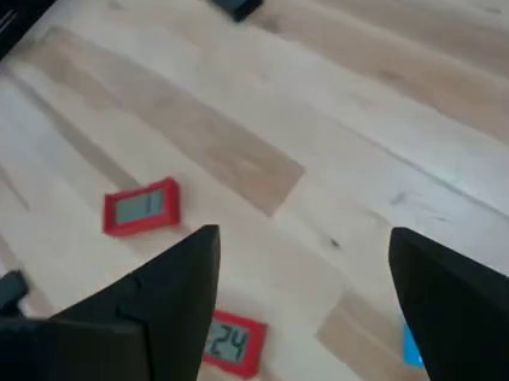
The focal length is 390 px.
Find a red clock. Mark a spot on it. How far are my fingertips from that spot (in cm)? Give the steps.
Where the fingertips would meet: pixel (307, 241), depth ≈ 10.9 cm
Red clock: pixel (141, 209), depth ≈ 31.3 cm
Ahead = object depth - fingertip depth = 31.3 - 10.9 = 20.4 cm
Right of the fingertips ≈ -11.2 cm
Down from the fingertips ≈ 0.9 cm
Straight-line distance = √(ahead² + right² + down²) = √(20.4² + (-11.2)² + 0.9²) = 23.3 cm
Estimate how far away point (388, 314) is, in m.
0.24
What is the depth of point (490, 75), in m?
0.28
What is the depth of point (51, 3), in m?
0.48
